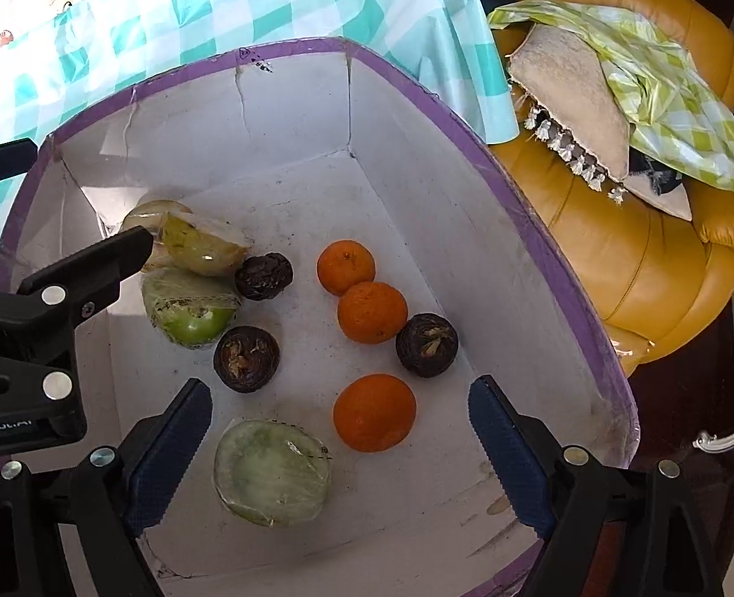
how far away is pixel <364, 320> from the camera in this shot 205 millimetres
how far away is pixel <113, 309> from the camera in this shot 226 millimetres
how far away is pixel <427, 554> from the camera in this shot 130 millimetres
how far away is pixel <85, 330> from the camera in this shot 191 millimetres
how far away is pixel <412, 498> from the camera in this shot 186 millimetres
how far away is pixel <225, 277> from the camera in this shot 219 millimetres
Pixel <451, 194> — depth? 191 millimetres
